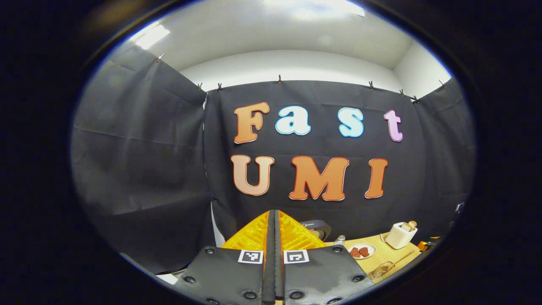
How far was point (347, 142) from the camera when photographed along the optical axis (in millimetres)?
763

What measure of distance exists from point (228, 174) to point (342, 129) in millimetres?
906

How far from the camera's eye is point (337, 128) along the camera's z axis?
78.8 centimetres

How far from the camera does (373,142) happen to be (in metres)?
0.71

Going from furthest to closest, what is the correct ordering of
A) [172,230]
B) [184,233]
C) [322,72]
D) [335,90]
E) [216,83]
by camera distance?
[216,83] → [322,72] → [335,90] → [184,233] → [172,230]

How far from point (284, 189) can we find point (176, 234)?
80.3 centimetres

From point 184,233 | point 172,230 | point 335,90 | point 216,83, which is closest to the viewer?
point 172,230

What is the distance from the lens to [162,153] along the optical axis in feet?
1.96

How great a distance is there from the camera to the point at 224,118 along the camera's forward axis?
1.01 m

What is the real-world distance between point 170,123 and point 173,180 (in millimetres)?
401

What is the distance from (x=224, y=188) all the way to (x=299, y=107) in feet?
2.97

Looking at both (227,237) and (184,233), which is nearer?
(184,233)

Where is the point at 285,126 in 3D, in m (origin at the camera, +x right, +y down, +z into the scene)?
(0.092, -0.208, 0.882)

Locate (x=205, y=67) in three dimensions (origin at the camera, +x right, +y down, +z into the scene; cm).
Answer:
(-85.4, -127.0, 124.4)

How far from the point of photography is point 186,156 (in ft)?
2.65

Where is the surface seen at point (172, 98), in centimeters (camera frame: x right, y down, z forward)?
(-65.8, -42.2, 64.9)

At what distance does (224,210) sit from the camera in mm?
1008

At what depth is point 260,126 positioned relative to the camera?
929 millimetres

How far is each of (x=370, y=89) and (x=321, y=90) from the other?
17.33 inches

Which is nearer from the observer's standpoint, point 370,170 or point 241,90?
point 370,170

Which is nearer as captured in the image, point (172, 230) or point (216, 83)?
point (172, 230)

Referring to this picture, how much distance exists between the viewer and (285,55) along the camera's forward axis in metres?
1.05

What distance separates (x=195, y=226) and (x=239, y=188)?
494 mm
